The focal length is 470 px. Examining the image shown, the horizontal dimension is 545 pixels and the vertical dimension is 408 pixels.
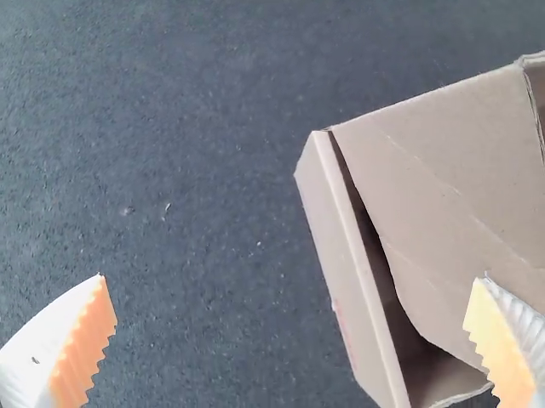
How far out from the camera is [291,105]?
274mm

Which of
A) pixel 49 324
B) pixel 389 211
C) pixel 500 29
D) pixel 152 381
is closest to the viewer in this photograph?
pixel 49 324

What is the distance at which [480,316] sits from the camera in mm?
116

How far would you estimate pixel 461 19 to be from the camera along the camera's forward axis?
297mm

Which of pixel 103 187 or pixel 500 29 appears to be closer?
pixel 103 187

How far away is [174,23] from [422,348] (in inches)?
9.52

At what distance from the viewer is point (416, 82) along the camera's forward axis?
28.4 cm

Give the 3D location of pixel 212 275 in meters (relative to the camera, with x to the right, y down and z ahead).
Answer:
(-0.045, 0.035, 0.256)

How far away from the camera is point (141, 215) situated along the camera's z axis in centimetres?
25.7

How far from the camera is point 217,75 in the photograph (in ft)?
0.90

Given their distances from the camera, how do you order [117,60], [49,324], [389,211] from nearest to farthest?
[49,324], [389,211], [117,60]

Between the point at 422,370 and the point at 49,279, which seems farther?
the point at 49,279

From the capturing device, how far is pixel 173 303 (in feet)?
0.82

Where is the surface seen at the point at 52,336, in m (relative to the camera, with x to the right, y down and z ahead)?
(-0.057, 0.030, 0.094)

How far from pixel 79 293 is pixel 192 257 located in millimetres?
143

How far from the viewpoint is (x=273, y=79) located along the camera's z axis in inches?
10.85

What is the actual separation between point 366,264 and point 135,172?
5.98 inches

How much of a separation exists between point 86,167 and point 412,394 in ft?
0.71

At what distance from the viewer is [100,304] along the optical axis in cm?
11.6

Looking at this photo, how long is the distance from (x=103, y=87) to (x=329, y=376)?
22.3 centimetres

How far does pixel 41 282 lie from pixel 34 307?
17 millimetres

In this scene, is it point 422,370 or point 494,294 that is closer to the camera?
point 494,294

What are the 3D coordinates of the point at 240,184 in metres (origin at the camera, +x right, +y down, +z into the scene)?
(-0.030, -0.016, 0.265)
